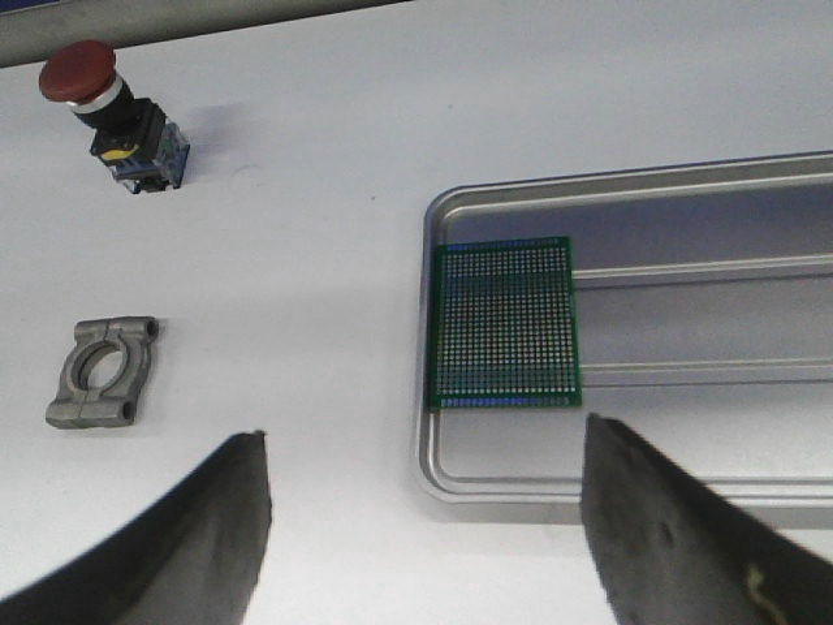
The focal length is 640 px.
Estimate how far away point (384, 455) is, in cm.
25.7
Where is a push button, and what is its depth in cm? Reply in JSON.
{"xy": [109, 110], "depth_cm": 31.5}
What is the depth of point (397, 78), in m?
0.366
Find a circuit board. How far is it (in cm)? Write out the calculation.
Position in the image: (506, 326)
Edges: (429, 326), (576, 321)
Size in pixels = √((576 − 429)² + (326 − 321)²) = 147 px
True size ≈ 6.2 cm
Distance = focal length × true size ÷ size in pixels = 640 × 6.2 ÷ 147 = 27.0 cm
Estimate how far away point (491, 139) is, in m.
0.329
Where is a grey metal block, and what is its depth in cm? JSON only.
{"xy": [104, 373], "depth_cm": 30.4}
